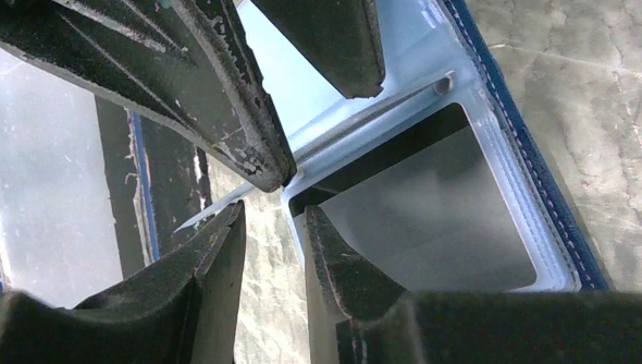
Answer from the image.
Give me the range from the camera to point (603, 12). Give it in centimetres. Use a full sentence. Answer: Looking through the camera, point (603, 12) is about 11.9 cm away.
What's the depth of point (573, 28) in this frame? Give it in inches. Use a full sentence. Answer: Looking through the camera, point (573, 28) is about 4.9 in away.
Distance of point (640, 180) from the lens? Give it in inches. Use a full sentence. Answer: In this image, the depth of point (640, 180) is roughly 4.8 in.
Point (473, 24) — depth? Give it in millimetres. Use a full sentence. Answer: The distance from the camera to point (473, 24) is 140 mm.
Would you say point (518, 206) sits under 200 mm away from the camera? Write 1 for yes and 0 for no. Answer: 1
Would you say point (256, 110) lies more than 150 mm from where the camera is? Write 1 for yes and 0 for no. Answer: 0
